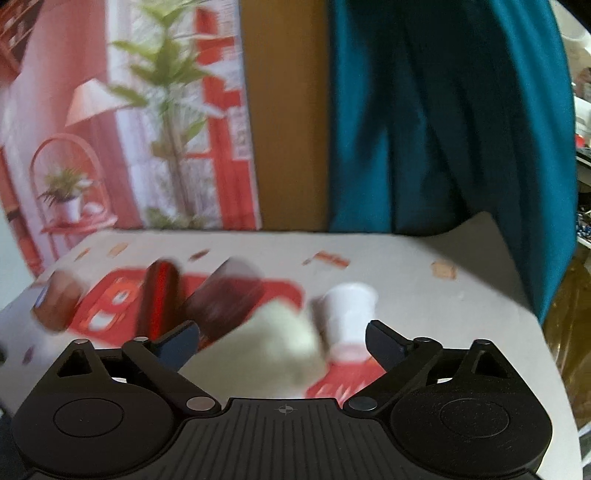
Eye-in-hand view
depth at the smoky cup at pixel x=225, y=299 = 302 millimeters
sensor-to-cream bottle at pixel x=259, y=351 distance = 207 millimeters
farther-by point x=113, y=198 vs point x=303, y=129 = 261 millimeters
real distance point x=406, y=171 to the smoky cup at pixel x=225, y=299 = 334 millimeters
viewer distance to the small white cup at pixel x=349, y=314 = 267 millimeters
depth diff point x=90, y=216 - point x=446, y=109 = 504 millimeters
